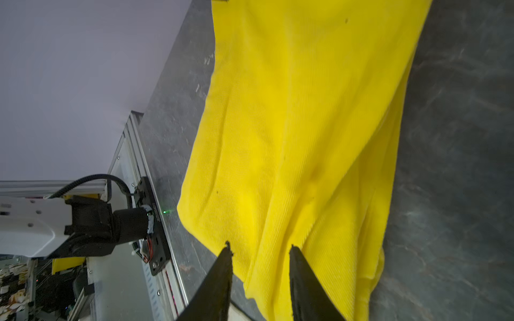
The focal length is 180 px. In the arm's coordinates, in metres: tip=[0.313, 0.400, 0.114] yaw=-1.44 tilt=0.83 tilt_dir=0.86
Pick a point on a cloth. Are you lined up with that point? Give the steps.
Cloth: at (340, 89)
Where the gripper would land if lowered vertically: (297, 237)
Error right in the picture ≈ 0.031 m
Error up in the picture ≈ 0.104 m
Picture right, in the arm's axes = (cos(yaw), sin(yaw)) = (cos(-1.44), sin(-1.44)) = (0.130, -0.991)
Picture up, in the arm's axes = (-sin(yaw), cos(yaw)) = (0.991, 0.130)
Move = error right · picture right + error up · picture up = 0.031 · (0.130, -0.991) + 0.104 · (0.991, 0.130) = (0.107, -0.017) m
Goal = tip + move = (0.313, 0.400) + (0.107, -0.017) = (0.420, 0.383) m
Length of the move = √(0.107² + (-0.017)²) = 0.108 m
Lined up (within 0.02 m)? 0.108 ≥ 0.02, so no
